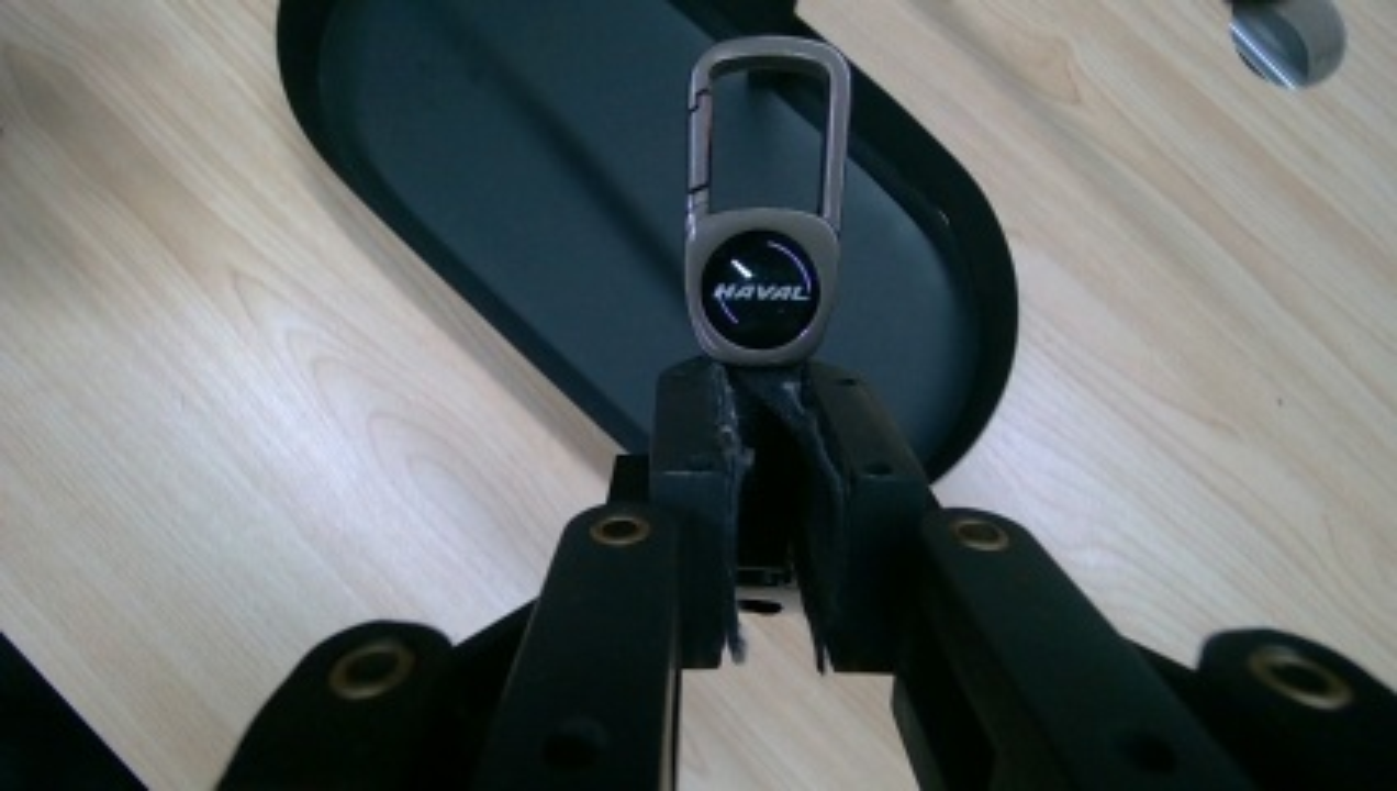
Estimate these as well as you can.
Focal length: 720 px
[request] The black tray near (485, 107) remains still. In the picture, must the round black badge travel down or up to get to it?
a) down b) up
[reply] b
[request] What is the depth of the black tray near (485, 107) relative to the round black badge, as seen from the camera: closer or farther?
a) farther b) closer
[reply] a
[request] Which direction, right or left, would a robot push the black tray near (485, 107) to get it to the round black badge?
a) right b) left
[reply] a
